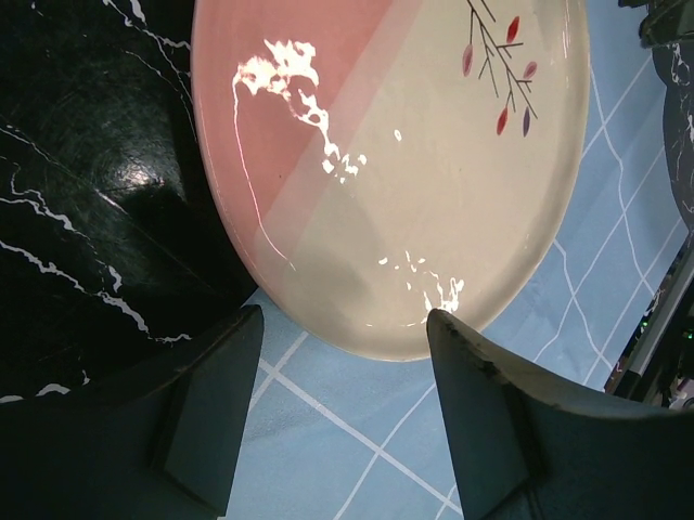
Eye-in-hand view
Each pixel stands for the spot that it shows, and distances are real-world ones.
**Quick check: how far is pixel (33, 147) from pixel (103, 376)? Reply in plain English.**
The real-world distance between pixel (33, 147) and pixel (103, 376) is approximately 6.8 centimetres.

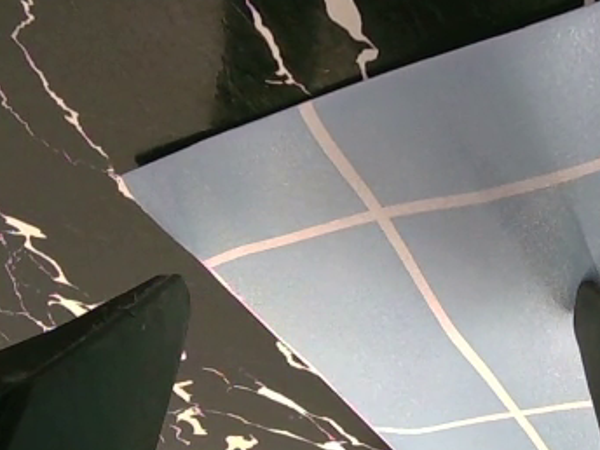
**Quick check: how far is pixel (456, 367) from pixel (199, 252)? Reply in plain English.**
The real-world distance between pixel (456, 367) and pixel (199, 252) is approximately 7.1 centimetres.

